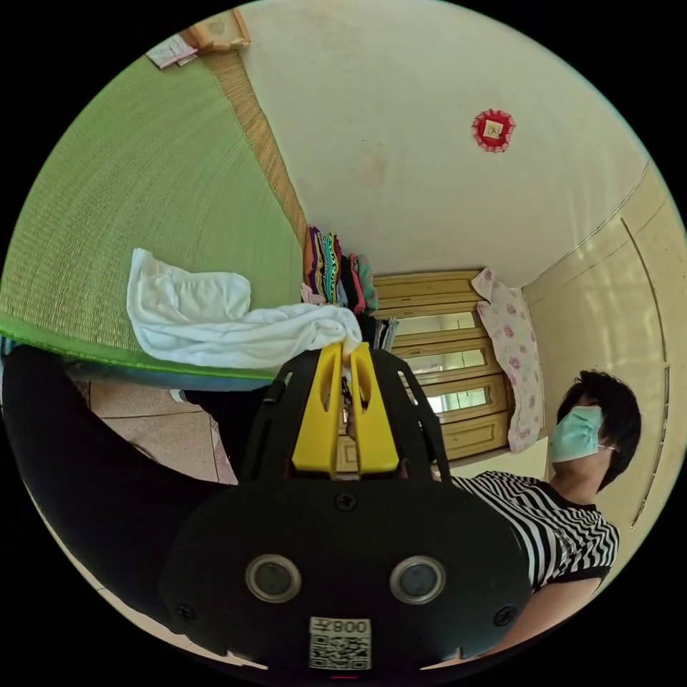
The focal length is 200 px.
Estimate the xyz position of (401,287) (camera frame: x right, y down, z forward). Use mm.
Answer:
(548, -629, 1911)

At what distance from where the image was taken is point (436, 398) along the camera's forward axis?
1.772 m

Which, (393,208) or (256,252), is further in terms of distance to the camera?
(393,208)

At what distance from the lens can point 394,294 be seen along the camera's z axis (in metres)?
1.907

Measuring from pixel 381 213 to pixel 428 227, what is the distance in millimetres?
415

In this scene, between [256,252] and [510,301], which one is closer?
[256,252]

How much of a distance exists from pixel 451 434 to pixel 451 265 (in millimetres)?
1705

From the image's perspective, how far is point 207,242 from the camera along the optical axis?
34.2 centimetres

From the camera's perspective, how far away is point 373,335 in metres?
1.519

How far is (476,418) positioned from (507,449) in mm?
560

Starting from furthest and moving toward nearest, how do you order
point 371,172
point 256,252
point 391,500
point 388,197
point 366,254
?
point 366,254 > point 388,197 > point 371,172 > point 256,252 > point 391,500

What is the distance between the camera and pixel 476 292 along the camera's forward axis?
1775mm

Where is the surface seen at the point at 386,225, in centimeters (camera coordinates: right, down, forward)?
(29.8, -91.5, 129.9)

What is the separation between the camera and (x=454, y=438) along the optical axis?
1.699 m

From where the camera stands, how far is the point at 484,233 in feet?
4.247

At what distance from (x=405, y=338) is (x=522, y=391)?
4.351 feet

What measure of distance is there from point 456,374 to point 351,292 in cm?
125.6

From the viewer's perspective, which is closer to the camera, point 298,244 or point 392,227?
point 298,244

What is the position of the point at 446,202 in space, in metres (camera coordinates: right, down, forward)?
(0.678, -0.998, 1.046)

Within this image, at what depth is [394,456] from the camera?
0.063m

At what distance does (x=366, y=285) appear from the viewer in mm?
1510

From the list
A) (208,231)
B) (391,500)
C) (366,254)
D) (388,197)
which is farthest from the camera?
(366,254)

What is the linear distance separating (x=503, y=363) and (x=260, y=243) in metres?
2.144
